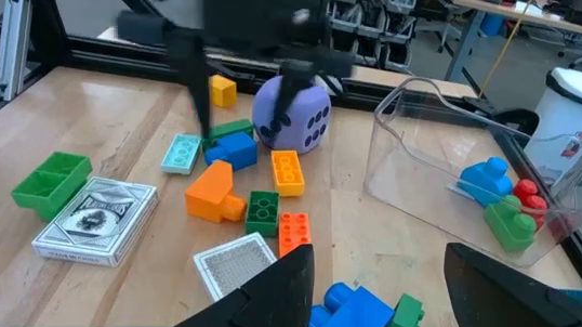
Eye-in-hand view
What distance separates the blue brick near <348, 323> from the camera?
0.282 metres
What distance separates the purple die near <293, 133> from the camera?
0.449 metres
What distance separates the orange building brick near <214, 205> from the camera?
0.352 metres
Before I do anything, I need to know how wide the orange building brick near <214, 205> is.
0.050 metres
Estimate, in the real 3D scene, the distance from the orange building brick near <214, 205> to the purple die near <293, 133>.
0.148 metres
